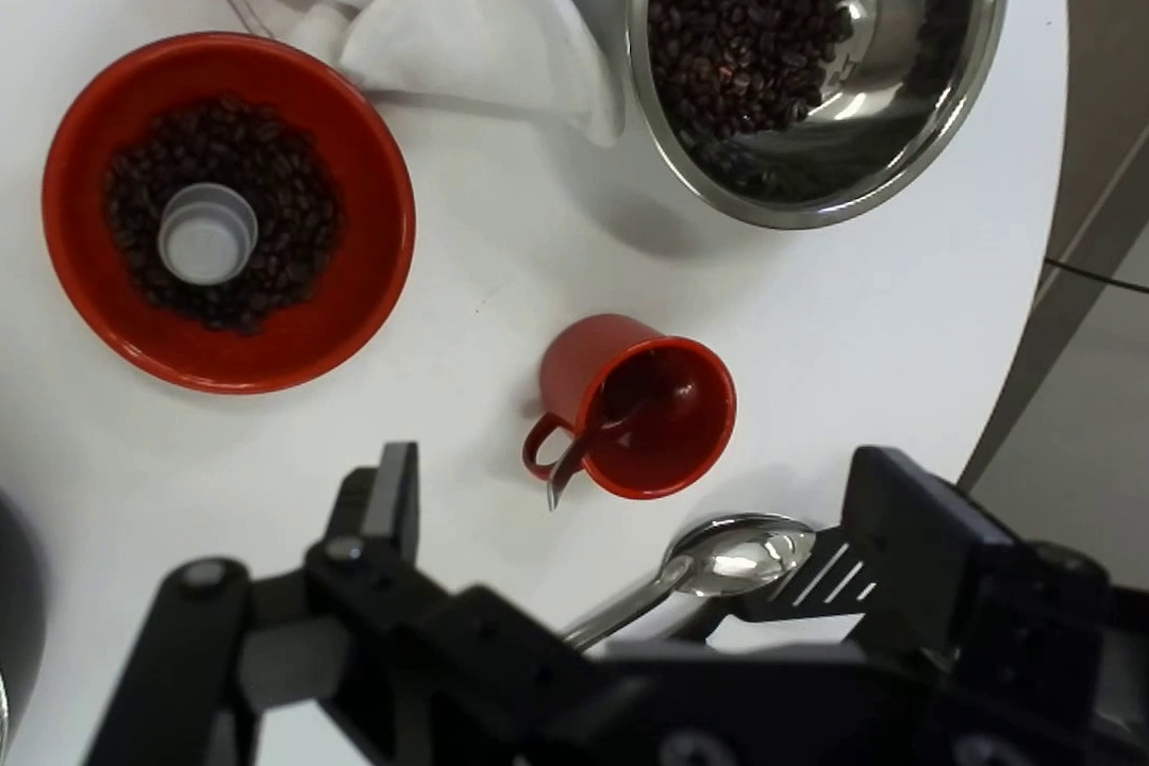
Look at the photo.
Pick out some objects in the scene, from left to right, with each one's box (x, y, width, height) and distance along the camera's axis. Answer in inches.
1. red bowl: [43, 33, 372, 361]; 16.2 in
2. small plastic cup: [157, 183, 102, 103]; 13.3 in
3. white plastic object: [230, 0, 392, 146]; 14.5 in
4. red mug: [522, 314, 214, 185]; 17.9 in
5. metal spoon: [547, 401, 99, 112]; 16.7 in
6. metal spoon: [564, 514, 251, 137]; 20.4 in
7. metal bowl: [627, 0, 377, 230]; 16.3 in

